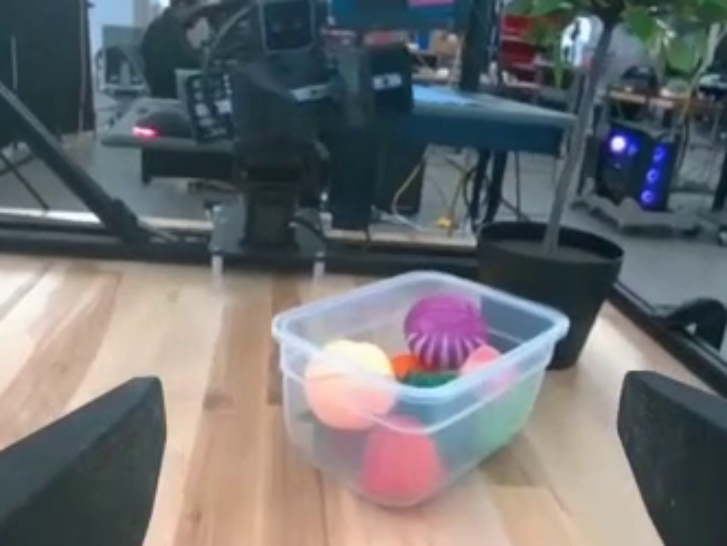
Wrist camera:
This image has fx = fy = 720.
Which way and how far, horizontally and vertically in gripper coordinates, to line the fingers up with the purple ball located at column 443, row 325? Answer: right 6.6 cm, down 13.8 cm
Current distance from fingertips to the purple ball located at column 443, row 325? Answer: about 36.5 cm
